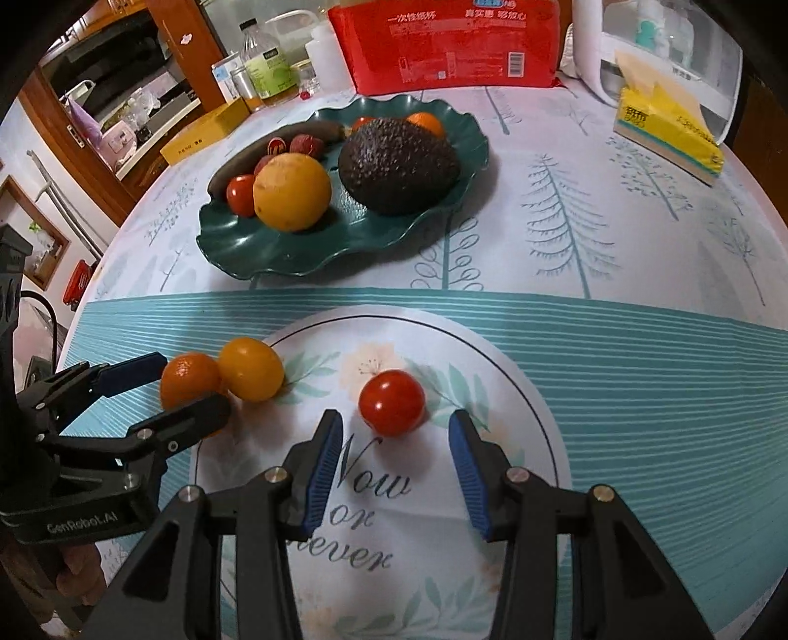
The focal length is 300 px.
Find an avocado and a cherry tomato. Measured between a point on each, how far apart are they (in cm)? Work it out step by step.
Avocado: pixel (399, 164), depth ≈ 14.2 cm
Cherry tomato: pixel (391, 403), depth ≈ 11.5 cm
Difference across the image ≈ 11.8 cm
Depth difference = 14.2 - 11.5 = 2.7 cm
Straight-line distance = sqrt(difference across the image^2 + depth difference^2) = sqrt(11.8^2 + 2.7^2) = 12.1 cm
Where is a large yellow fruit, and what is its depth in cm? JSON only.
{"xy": [291, 192], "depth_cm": 15.6}
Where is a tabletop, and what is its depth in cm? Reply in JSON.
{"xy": [640, 236], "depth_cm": 14.7}
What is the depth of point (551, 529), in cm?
5.4
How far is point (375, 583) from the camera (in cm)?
10.2
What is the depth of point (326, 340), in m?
0.158
